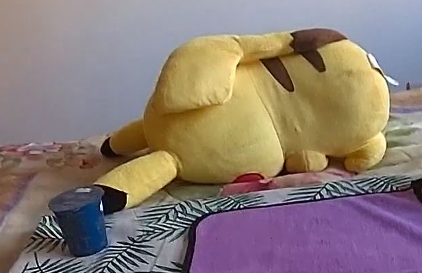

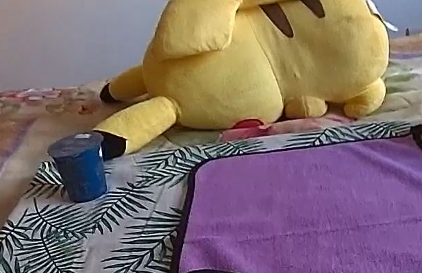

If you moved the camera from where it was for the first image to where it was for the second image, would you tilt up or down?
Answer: Down
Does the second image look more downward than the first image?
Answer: Yes
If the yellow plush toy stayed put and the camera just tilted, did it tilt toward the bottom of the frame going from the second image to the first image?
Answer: No
